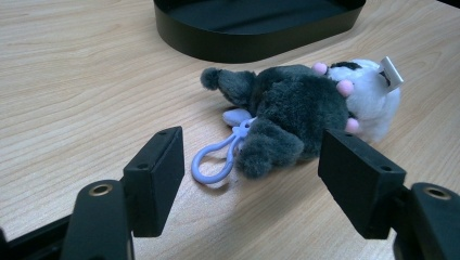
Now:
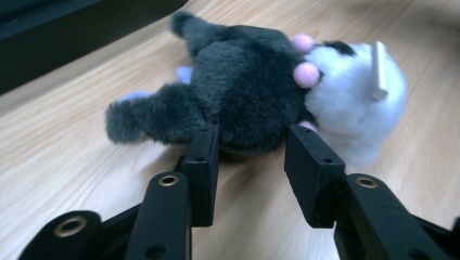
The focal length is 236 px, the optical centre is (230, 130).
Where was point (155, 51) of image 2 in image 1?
[348, 47]
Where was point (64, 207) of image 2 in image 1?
hidden
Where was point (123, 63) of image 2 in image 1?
[334, 49]
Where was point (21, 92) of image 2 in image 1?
[289, 53]
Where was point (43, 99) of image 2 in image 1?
[302, 58]
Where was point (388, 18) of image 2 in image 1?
out of view
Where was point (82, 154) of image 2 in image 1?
hidden
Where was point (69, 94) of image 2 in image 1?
[314, 58]
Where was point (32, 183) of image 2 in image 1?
hidden
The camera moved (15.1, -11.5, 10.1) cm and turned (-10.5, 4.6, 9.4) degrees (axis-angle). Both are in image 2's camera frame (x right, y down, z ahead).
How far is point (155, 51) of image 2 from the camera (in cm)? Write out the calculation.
Match in image 1: (348, 47)
Lens distortion: small
Corrected for the turn = (348, 47) rotated by (10.5, -4.6, -9.4) degrees = (316, -20)
Disparity in x = 316 - 155 = 161 px
Pixels from centre = 316 - 230 = 86 px
Depth = (focal length * move right - pixels from centre * move ahead) / disparity = (236 * 15.1 - 86 * 10.1) / 161 = (3563.6 - 868.6) / 161 = 2695 / 161 = 16.7 cm
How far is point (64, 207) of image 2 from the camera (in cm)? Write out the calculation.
Match in image 1: hidden, so can't triangulate
Depth by eye ~ 10.8 cm
